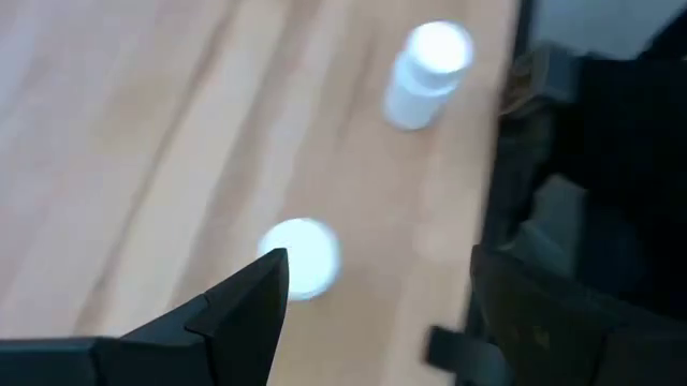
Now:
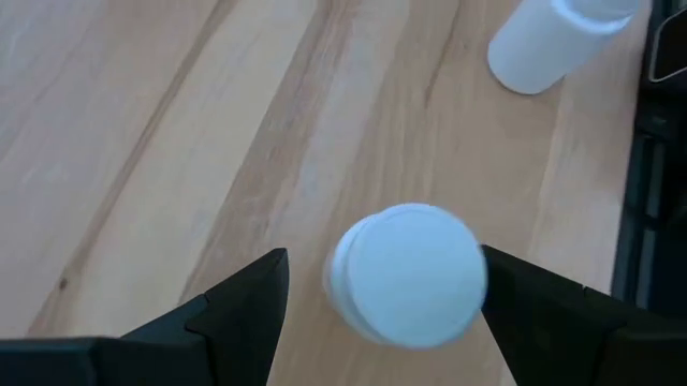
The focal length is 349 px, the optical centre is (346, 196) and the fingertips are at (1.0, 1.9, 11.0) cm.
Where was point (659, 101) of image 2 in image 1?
[509, 126]
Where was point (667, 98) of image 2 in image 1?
[515, 121]
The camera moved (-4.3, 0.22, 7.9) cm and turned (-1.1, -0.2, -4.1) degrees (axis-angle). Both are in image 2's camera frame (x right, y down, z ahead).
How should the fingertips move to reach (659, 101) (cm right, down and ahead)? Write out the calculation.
Match in image 1: (509, 126)
Lens distortion: small
Without the rotation = (509, 126) rotated by (1.1, 0.2, 4.1) degrees = (516, 131)
Parallax in x = 516 − 659 = -143 px
Pixels from centre = 516 − 346 = 170 px
Depth = (focal length × move right − pixels from centre × move ahead) / parallax = (349 × (-4.3) − 170 × 7.9) / (-143) = (-1500.7 − 1343) / (-143) = -2843.7 / (-143) = 19.9 cm
Right of the camera ≈ 18.1 cm
Down from the camera ≈ -5.5 cm
Offset = (right, down, depth) − fingertips = (18.1, -5.5, 19.9) − (1.0, 1.9, 11.0) = (17.1, -7.4, 8.9) cm
Between the fingers? no
